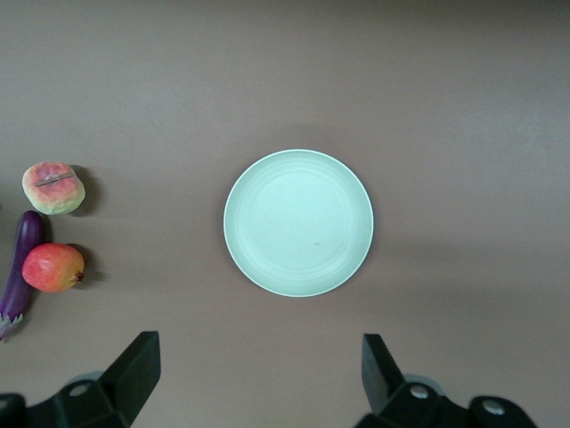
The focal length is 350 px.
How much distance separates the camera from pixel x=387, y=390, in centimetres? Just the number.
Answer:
11.4
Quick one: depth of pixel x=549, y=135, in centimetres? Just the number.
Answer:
51.1
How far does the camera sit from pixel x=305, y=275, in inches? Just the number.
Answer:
21.8
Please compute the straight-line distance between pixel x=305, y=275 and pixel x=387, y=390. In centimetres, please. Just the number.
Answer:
44.1
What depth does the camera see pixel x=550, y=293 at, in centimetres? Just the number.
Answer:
54.5
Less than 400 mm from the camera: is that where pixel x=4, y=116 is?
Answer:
no
